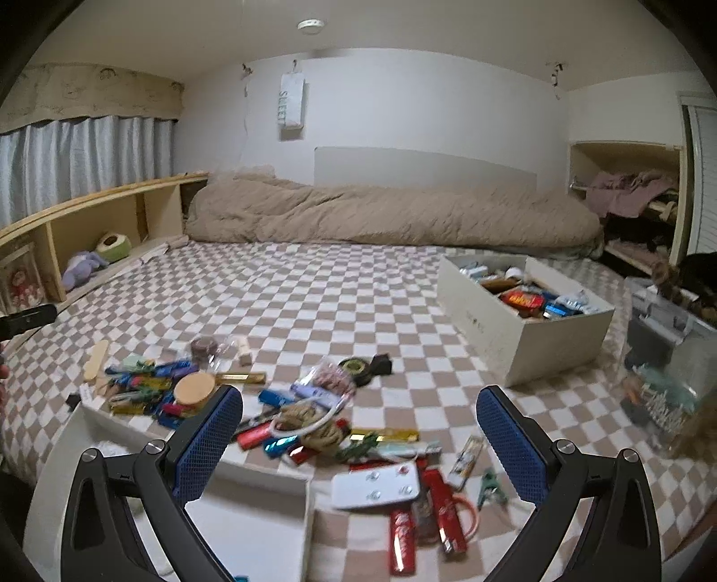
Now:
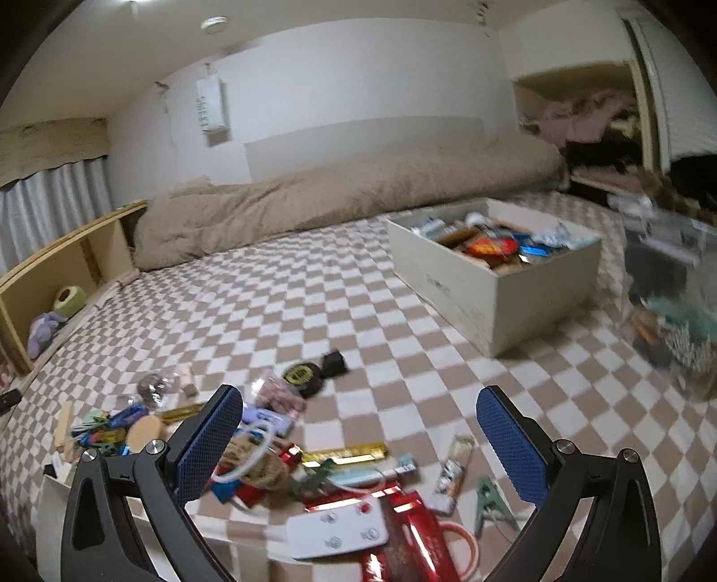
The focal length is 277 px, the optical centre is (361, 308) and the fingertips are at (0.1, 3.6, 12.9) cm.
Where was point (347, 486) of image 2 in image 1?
[388, 455]
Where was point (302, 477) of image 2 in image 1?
[347, 446]
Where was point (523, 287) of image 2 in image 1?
[540, 336]
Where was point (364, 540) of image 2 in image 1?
[399, 494]
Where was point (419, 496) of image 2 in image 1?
[439, 472]
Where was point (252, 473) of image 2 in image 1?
[315, 433]
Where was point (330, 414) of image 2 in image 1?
[376, 403]
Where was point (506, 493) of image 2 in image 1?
[503, 483]
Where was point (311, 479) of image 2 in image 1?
[356, 448]
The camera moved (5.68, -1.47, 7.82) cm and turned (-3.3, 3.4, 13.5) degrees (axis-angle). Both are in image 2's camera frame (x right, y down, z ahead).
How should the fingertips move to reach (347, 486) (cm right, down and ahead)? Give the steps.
Same point in image 1: (388, 455)
Lens distortion: too large to triangulate
Estimated depth ≈ 19.2 cm
Right of the camera ≈ -1.1 cm
Down from the camera ≈ 14.5 cm
From the fingertips = (right, down, depth) - fingertips = (-1.1, 14.5, 19.2) - (0.1, 3.6, 12.9) = (-1.2, 10.9, 6.3) cm
Is that point where the fingertips would close? no
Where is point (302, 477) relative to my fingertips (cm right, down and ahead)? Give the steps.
Same point in image 1: (347, 446)
Lens distortion: too large to triangulate
Estimated depth ≈ 20.1 cm
Right of the camera ≈ -5.0 cm
Down from the camera ≈ 14.4 cm
From the fingertips = (right, down, depth) - fingertips = (-5.0, 14.4, 20.1) - (0.1, 3.6, 12.9) = (-5.1, 10.8, 7.2) cm
Is that point where the fingertips would close? no
